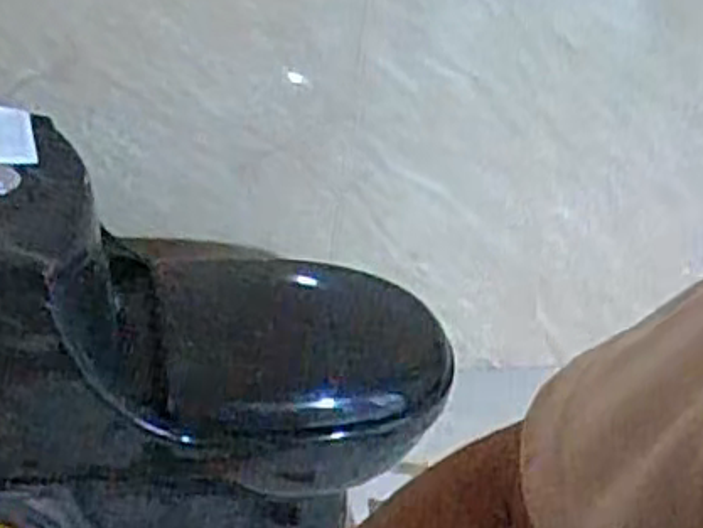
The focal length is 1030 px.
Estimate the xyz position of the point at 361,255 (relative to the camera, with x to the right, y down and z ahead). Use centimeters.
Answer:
(1.8, -1.5, 183.7)

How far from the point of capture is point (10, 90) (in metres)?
1.513

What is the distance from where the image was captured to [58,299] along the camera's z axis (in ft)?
3.738

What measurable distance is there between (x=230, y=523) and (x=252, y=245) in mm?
557

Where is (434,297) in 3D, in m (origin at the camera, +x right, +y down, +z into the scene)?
(0.152, 0.062, 1.904)

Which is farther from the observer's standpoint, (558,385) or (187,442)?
(187,442)

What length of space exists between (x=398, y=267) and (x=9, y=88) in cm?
71.5

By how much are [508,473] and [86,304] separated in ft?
2.885

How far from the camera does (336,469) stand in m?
1.371

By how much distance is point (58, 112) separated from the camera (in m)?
1.501

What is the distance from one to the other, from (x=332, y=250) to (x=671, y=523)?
1625 mm

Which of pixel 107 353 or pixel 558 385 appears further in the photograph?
pixel 107 353

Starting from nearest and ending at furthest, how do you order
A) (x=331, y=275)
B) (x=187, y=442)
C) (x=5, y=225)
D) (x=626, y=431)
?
(x=626, y=431) < (x=5, y=225) < (x=187, y=442) < (x=331, y=275)

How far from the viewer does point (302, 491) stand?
1.393 metres

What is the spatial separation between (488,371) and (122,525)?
881 millimetres

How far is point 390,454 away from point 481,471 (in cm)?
101.6

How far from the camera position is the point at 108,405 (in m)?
1.233

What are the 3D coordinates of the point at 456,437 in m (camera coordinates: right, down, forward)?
(0.199, 0.332, 1.974)

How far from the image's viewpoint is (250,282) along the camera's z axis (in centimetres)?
140.1

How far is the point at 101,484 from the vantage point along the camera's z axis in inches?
52.08

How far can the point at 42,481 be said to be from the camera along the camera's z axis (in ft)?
4.198

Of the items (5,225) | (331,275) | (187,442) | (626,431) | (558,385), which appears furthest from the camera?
(331,275)
